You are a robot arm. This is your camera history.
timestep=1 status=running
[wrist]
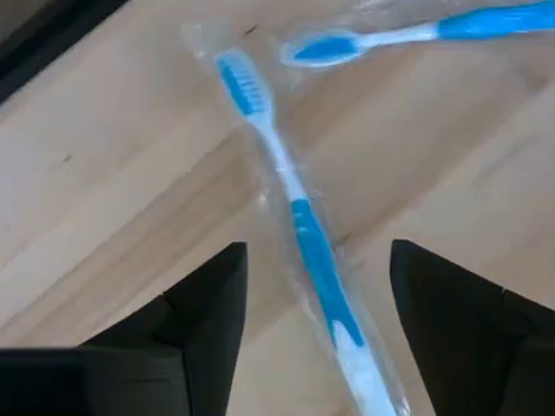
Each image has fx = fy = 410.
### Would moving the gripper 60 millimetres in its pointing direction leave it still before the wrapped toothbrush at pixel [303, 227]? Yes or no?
No

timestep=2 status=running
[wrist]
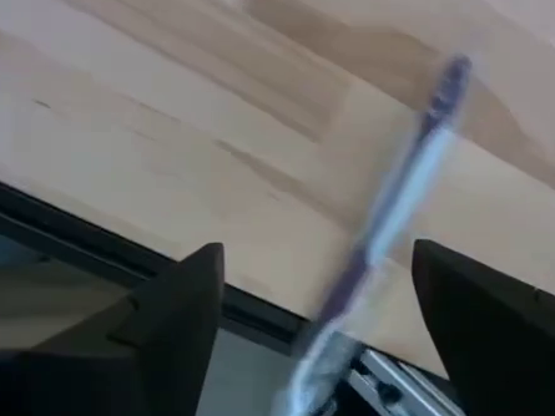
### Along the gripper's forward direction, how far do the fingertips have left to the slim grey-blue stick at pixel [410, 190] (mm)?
Roughly 50 millimetres

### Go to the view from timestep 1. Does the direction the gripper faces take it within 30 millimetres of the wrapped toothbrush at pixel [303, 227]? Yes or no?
Yes

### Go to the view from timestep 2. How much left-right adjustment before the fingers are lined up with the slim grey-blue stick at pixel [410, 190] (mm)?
36 millimetres to the right

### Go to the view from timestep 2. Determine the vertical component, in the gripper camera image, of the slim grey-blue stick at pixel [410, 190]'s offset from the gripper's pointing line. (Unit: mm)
2 millimetres up

